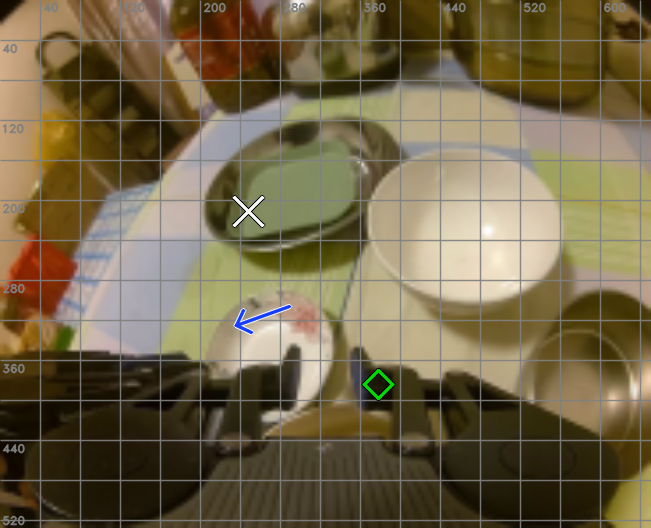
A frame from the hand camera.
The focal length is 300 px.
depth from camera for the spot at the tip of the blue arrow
That's 9.3 inches.
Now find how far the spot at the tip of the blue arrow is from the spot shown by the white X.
roughly 5.2 inches
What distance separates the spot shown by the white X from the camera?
Depth: 12.2 inches.
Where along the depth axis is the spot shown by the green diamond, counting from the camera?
3.6 inches, roughly.
